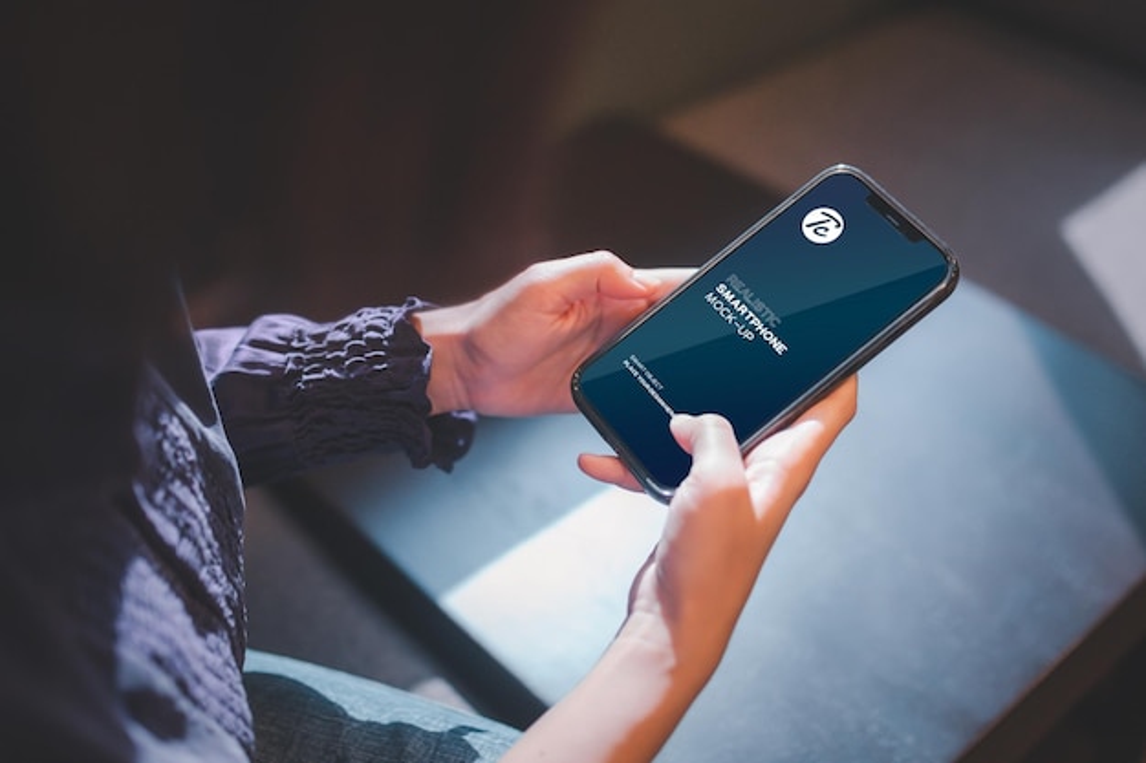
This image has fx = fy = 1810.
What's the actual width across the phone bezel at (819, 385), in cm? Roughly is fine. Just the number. 6
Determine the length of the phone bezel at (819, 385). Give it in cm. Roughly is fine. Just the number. 14
